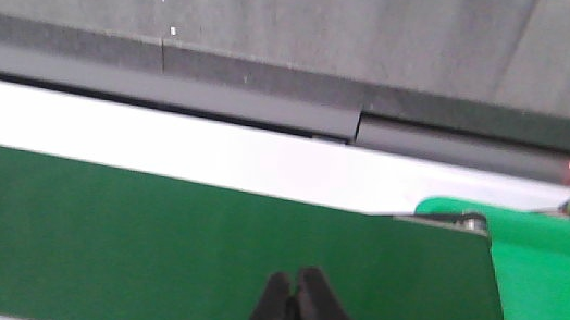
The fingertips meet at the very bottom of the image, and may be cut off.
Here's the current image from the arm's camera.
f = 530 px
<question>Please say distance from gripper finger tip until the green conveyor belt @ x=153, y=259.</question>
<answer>273 mm</answer>
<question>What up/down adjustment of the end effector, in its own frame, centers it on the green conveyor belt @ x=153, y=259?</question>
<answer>119 mm down</answer>
